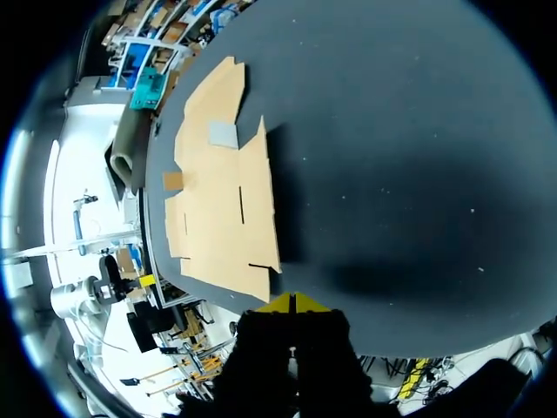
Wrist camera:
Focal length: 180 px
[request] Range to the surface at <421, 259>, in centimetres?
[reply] about 10.4 centimetres
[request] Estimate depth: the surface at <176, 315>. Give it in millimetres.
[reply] about 1721 millimetres
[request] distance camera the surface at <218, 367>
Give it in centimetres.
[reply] about 208.7 centimetres
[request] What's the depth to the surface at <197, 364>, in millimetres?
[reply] about 1092 millimetres
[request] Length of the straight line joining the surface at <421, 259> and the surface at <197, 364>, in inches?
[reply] about 71.4 inches
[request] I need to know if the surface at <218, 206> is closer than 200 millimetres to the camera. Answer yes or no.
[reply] no
